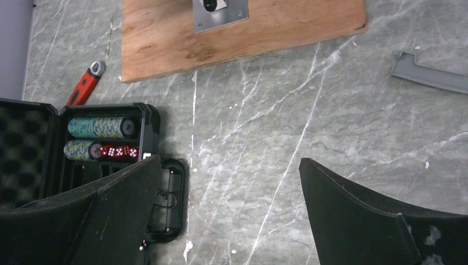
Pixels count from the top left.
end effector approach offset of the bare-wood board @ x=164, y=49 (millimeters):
321
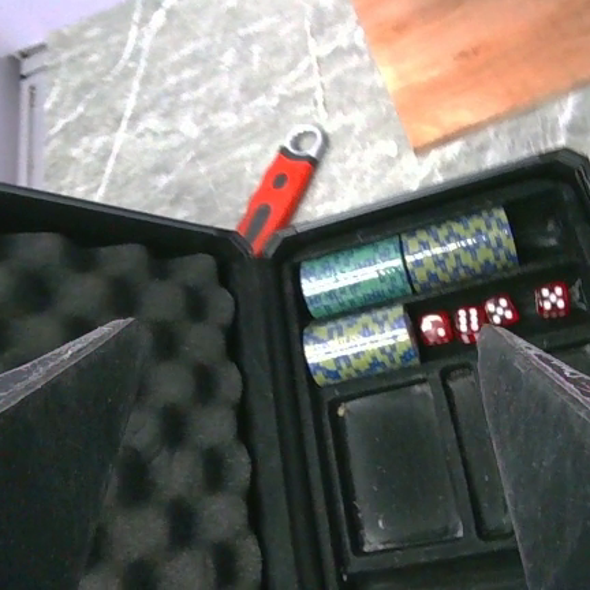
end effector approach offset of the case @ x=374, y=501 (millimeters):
38
